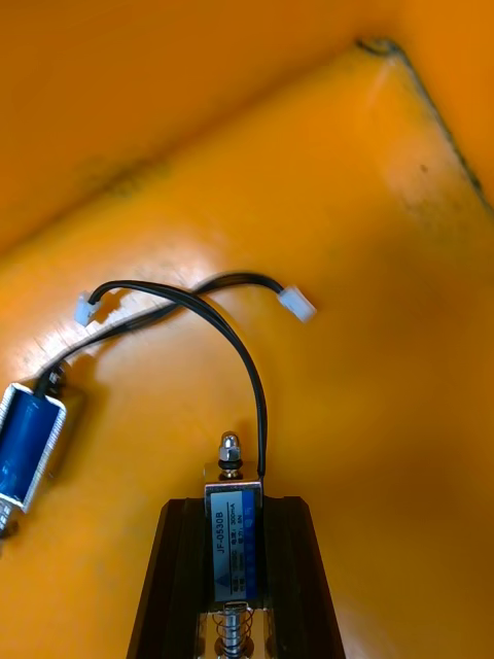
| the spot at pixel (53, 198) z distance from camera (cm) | 10.1 |
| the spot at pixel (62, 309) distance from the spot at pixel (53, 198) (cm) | 3.0 |
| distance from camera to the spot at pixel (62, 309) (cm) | 11.2 |
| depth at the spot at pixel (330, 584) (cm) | 10.6 |
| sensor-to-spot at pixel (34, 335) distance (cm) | 11.3 |
